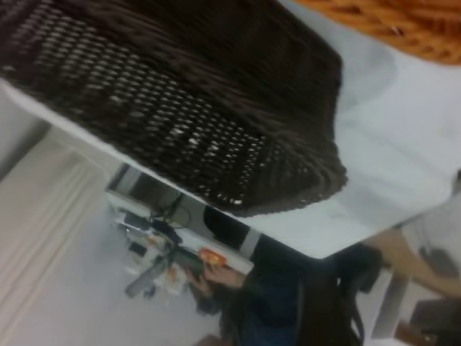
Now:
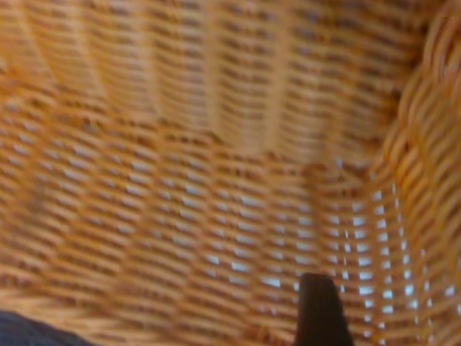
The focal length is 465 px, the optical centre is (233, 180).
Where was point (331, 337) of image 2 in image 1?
on the gripper
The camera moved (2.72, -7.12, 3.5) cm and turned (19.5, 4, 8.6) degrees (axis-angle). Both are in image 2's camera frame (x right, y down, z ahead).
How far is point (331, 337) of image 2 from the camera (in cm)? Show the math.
In image 1: it moves with the camera, so can't triangulate
Estimated depth ≈ 9.1 cm
